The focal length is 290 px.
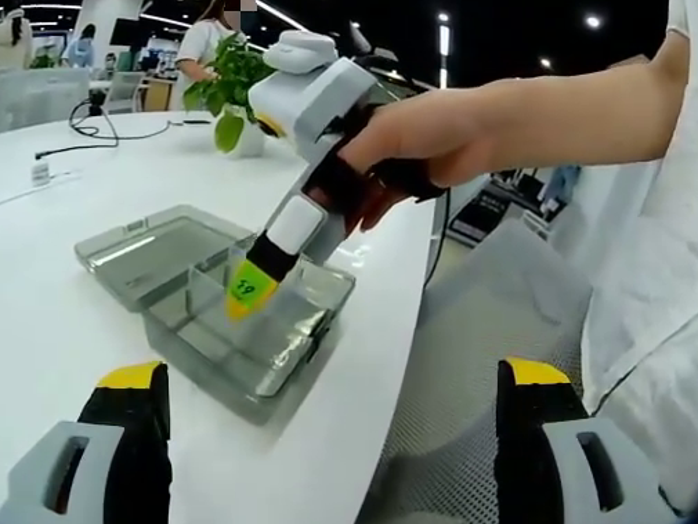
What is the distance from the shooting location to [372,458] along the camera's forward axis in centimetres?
17.6

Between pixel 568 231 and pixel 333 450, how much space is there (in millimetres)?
2685

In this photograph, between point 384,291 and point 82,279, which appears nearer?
point 82,279

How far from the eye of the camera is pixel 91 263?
7.23 inches

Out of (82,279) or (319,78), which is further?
(82,279)

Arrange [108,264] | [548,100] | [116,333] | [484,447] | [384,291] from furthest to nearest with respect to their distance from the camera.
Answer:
1. [384,291]
2. [108,264]
3. [116,333]
4. [484,447]
5. [548,100]

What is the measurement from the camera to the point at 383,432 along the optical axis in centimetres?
19.9

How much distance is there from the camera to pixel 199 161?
0.563 metres

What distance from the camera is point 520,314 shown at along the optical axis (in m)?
0.229

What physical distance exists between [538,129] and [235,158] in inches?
26.39

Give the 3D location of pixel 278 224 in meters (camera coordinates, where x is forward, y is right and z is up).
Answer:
(0.158, -0.039, 0.021)

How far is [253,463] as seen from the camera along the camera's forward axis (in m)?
0.146

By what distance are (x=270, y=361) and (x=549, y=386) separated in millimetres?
200

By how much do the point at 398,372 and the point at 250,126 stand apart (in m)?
0.632

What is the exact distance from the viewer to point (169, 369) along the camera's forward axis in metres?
0.176

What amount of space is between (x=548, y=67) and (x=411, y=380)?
5130 mm

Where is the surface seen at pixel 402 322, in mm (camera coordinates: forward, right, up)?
(328, 62, -70)

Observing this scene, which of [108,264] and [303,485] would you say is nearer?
[303,485]

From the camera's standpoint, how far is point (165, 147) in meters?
0.578

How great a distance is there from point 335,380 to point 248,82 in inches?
25.44

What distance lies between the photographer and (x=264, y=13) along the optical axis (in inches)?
141.83

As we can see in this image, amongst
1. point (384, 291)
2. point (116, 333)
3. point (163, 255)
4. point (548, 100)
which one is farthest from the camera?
point (384, 291)

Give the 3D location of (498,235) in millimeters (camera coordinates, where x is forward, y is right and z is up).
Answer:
(338, 191, 30)
